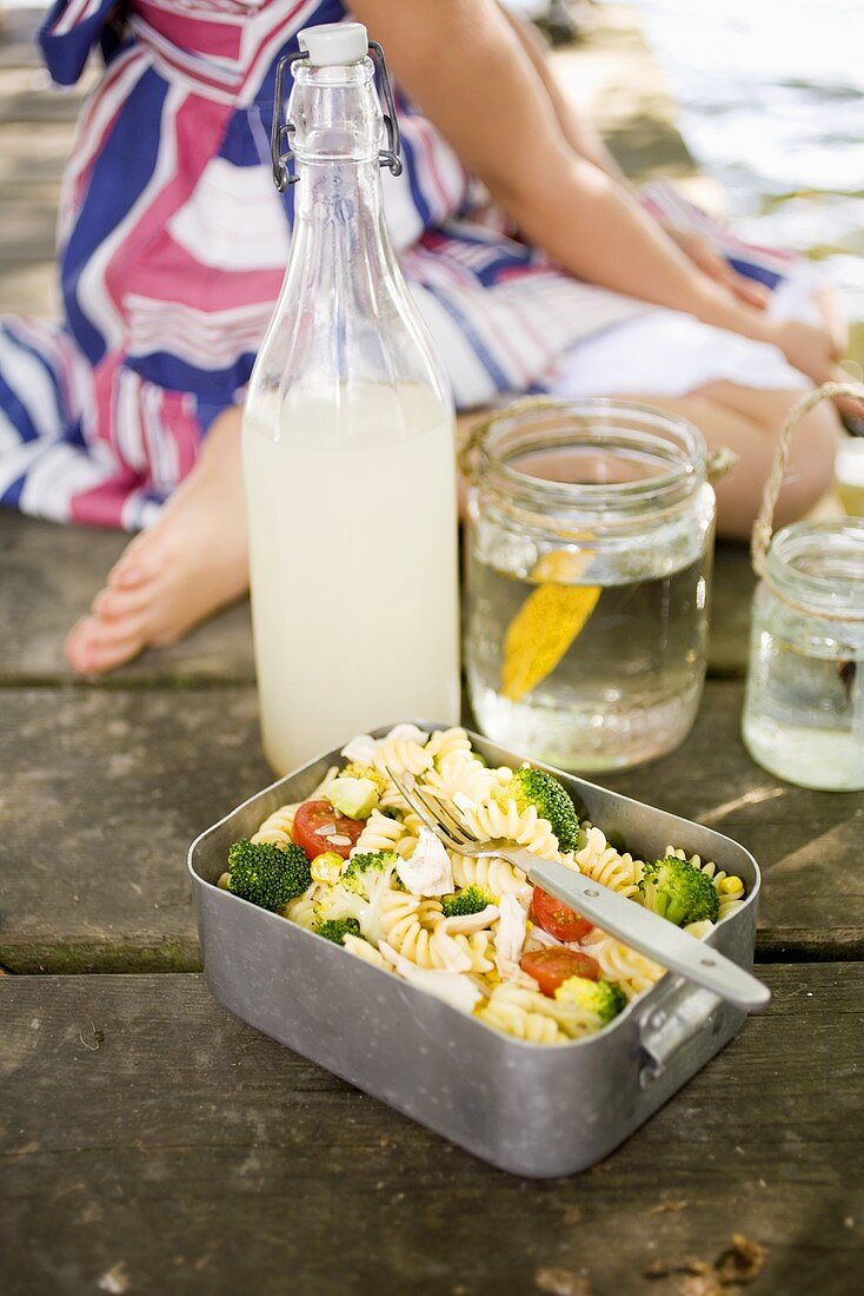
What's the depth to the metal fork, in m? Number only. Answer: 0.748
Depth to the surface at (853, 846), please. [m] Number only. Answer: 0.898
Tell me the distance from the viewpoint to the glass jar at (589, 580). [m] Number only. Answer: 0.928
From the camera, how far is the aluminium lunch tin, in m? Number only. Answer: 0.720
